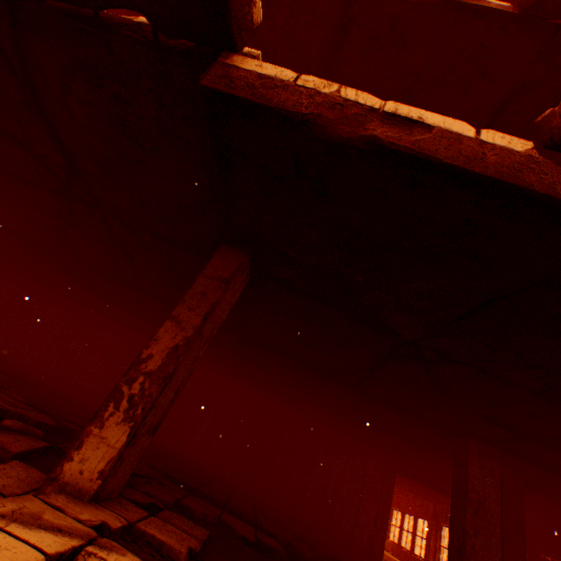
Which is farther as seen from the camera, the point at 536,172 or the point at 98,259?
the point at 98,259

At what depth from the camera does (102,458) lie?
2.29 metres

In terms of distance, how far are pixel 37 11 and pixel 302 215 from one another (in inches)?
105

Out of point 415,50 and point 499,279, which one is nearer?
point 499,279

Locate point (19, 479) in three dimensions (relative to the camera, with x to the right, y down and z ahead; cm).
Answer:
(-235, 179, 252)

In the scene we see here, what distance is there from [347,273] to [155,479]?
4018 mm

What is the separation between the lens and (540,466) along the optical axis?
4957 mm

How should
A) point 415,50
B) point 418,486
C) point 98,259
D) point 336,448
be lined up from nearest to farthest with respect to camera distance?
point 415,50, point 98,259, point 336,448, point 418,486

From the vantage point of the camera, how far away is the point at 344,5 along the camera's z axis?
370cm

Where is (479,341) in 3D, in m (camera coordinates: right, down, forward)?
(2.02, 0.62, 2.84)

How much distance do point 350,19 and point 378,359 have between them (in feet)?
16.0

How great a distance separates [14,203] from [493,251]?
7863 millimetres

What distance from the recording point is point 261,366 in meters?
7.29

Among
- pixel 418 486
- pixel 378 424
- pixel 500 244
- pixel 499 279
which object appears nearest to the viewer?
pixel 500 244

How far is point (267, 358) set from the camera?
656cm

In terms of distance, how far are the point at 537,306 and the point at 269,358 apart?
16.9 ft

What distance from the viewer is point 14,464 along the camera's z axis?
2.69 meters

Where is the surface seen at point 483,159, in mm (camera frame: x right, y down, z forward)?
(1094, -650, 1513)

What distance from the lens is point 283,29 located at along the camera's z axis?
4188 millimetres

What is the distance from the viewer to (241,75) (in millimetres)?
1758

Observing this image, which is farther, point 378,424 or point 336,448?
point 336,448

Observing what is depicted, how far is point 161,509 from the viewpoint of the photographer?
3.00 metres

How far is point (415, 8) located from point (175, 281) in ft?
17.4
